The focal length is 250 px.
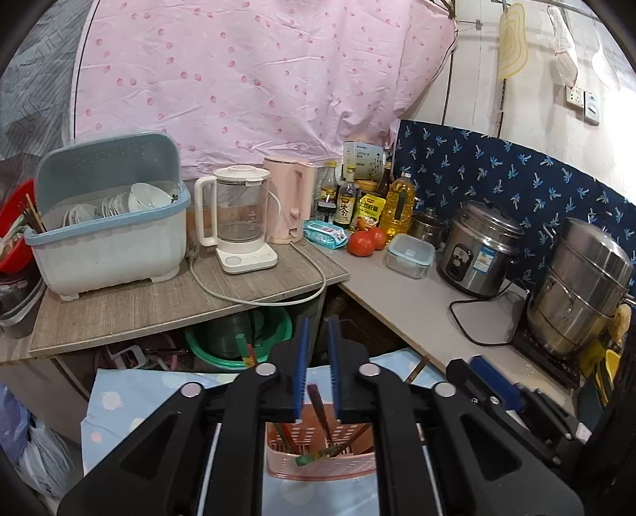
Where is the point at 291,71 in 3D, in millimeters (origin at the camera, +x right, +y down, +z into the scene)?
(-85, -601, 621)

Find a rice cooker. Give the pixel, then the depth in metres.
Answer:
[482, 250], 0.582 metres

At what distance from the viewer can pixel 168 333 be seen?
0.618m

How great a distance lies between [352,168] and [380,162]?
0.216 m

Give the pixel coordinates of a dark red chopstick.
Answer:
(318, 409)

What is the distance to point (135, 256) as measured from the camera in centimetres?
38.7

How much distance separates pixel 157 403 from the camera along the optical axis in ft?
0.932

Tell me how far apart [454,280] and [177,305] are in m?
0.735

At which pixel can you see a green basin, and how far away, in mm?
[282, 327], 762 mm

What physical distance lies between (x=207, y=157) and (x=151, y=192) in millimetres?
205

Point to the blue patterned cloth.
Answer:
(119, 402)

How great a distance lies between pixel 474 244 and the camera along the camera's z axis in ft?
1.961

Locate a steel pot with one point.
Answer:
(586, 286)

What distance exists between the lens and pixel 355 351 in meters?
0.093

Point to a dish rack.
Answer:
[106, 237]

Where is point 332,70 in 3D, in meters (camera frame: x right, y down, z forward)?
(0.052, -0.688, 0.710)

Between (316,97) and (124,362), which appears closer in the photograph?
(124,362)

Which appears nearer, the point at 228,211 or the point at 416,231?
the point at 228,211

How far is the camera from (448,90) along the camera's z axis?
0.835 meters

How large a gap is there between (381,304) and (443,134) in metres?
0.787

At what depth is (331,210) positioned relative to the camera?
3.016ft

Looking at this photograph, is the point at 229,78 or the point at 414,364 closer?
the point at 414,364

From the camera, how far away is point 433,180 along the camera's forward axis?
97.2cm
